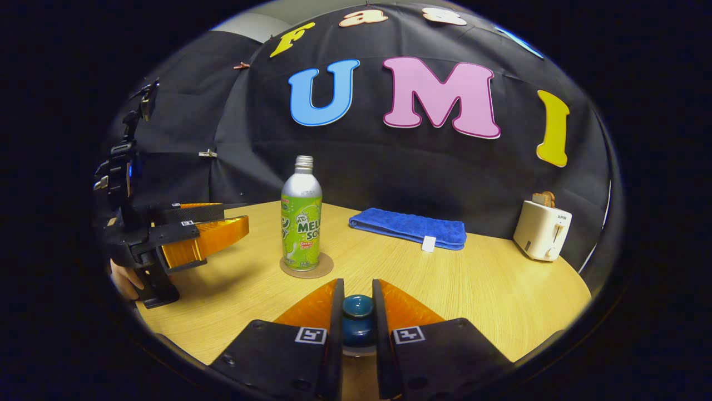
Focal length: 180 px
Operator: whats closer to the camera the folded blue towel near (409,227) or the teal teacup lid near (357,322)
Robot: Pretty sure it's the teal teacup lid.
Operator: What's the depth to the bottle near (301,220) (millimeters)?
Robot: About 262 mm.
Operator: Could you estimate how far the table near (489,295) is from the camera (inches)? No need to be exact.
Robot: It's roughly 8 in from the lens.
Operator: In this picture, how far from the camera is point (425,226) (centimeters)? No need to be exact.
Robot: It's 54 cm away.
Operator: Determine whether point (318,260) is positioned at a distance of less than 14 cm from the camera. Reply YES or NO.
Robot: NO.
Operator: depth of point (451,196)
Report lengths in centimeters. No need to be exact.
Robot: I'd say 56 cm.
